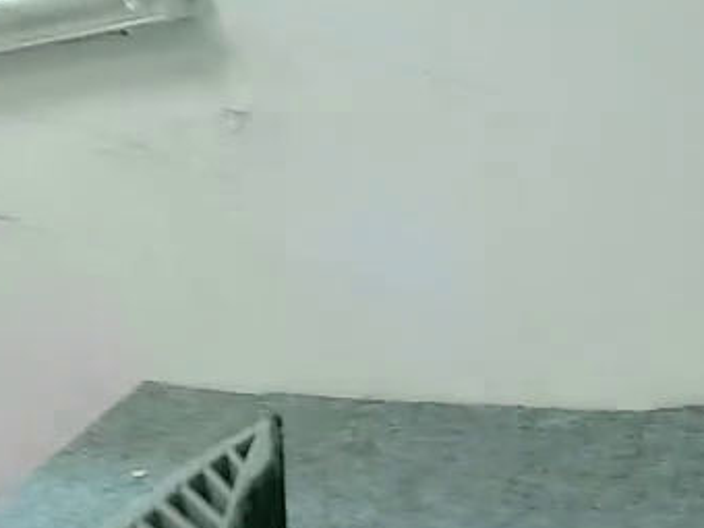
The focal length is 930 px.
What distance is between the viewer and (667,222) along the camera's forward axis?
18.60 inches

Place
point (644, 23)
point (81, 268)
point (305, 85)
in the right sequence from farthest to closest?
point (81, 268) > point (305, 85) > point (644, 23)

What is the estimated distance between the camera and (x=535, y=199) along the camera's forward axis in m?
0.499

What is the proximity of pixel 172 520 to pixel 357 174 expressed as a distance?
1.474 feet

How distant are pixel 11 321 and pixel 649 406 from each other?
0.468 meters

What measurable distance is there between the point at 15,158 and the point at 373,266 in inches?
10.74

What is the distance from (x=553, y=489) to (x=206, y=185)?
285 mm

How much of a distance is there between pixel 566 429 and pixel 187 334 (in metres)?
0.270

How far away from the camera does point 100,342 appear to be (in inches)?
26.72

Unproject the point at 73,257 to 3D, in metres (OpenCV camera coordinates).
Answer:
(-0.195, -0.004, 0.663)

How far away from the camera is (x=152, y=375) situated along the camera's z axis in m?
0.668

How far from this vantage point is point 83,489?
0.545m

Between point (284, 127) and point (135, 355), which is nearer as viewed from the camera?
point (284, 127)

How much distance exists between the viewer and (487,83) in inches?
19.28

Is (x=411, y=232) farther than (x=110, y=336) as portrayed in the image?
No

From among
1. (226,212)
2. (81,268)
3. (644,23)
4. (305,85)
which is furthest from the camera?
(81,268)

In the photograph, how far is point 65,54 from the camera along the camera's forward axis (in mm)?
605

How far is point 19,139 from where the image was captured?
25.44 inches

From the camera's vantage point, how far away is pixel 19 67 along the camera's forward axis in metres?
0.624

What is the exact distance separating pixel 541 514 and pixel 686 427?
0.336 ft

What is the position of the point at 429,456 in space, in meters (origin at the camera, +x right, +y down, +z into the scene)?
(0.042, 0.105, 0.506)

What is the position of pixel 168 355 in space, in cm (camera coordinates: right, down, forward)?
(-12.7, 6.4, 65.4)

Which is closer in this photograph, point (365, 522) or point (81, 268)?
point (365, 522)
